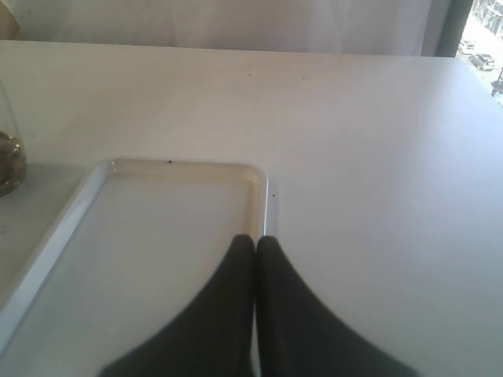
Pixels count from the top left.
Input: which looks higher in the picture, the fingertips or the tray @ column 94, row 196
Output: The tray @ column 94, row 196.
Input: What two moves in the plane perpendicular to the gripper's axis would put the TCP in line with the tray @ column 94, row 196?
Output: Left: 0.154 meters; down: 0.085 meters.
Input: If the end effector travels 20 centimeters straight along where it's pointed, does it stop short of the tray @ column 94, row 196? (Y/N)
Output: Y.
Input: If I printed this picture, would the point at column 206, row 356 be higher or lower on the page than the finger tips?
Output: Lower.
